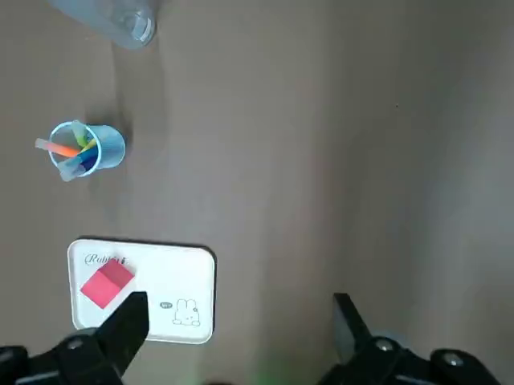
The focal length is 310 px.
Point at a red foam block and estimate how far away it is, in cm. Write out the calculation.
Pixel: (108, 281)
Opposite edges: (96, 272), (118, 293)
Span in the image = sqrt((118 - 96)**2 + (293 - 272)**2) = 30 px
Real span ~ 5.8 cm
Depth = focal length * real span / span in the image = 310 * 5.8 / 30 = 59.9 cm
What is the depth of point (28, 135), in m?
0.600
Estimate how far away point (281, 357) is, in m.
0.677
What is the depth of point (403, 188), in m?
0.598
